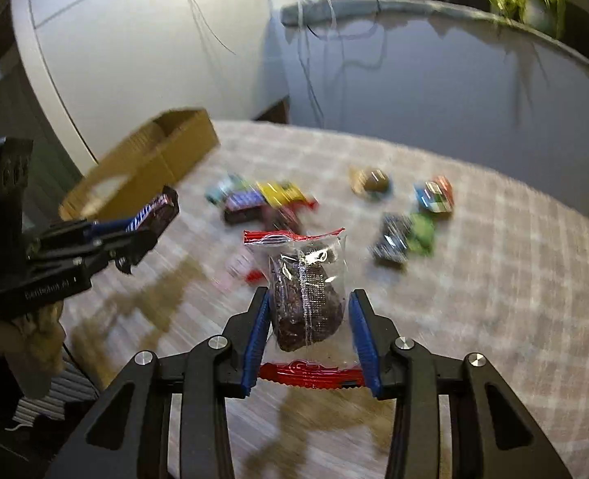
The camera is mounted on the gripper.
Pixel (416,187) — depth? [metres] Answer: 0.235 metres
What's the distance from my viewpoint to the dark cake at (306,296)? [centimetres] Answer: 10.1 centimetres
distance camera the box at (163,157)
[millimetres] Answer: 283 millimetres
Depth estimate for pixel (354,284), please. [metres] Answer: 0.189 metres
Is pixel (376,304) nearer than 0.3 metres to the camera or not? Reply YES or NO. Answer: YES
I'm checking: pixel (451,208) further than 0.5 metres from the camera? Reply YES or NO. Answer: NO
